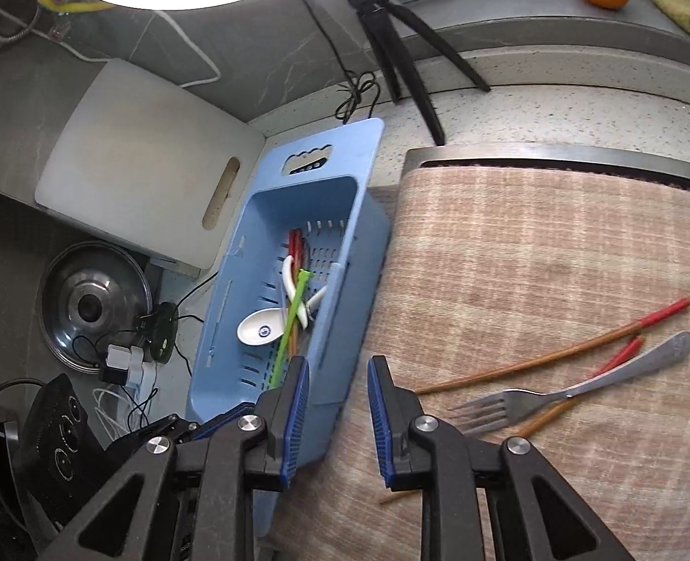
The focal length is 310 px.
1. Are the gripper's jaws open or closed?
Open
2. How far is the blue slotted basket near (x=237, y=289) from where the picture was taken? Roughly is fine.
334 mm
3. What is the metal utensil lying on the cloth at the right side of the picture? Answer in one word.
Fork
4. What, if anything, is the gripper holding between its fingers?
The gripper isn't holding anything between its fingers.
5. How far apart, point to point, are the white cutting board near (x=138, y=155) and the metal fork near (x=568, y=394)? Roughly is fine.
583 mm
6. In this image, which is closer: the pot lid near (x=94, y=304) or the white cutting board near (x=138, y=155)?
the white cutting board
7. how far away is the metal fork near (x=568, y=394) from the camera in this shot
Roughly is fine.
140 mm
